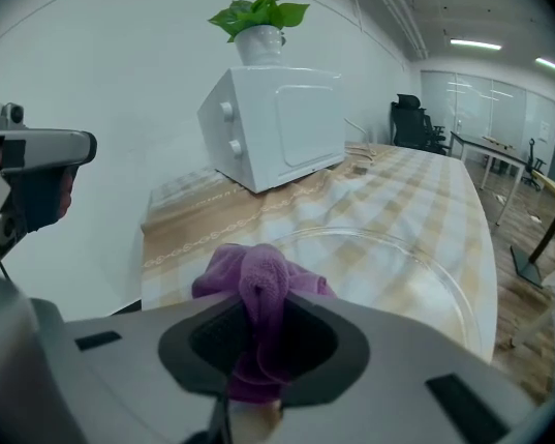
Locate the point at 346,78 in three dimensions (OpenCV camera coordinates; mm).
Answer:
(780, -1528, 1237)

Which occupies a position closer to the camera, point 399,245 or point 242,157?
point 399,245

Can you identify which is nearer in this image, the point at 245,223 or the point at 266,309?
the point at 266,309

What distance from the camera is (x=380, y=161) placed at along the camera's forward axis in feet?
1.436

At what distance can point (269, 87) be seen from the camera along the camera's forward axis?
22.8 centimetres

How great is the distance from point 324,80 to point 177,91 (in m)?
0.770

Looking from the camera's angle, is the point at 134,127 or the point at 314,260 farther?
the point at 134,127

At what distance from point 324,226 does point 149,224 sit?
13.51 inches

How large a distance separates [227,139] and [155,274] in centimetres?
31.0

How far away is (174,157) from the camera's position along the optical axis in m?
0.700

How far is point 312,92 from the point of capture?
10.89 inches

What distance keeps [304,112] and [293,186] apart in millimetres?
167

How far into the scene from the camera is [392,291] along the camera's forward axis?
0.130 metres

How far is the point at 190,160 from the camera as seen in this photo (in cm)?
76.3

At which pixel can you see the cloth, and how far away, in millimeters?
[261, 284], 89 millimeters

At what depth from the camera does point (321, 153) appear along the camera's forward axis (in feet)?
1.211

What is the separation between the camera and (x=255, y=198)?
0.339 m

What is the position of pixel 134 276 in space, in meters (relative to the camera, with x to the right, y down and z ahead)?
(-0.924, 0.375, 0.765)
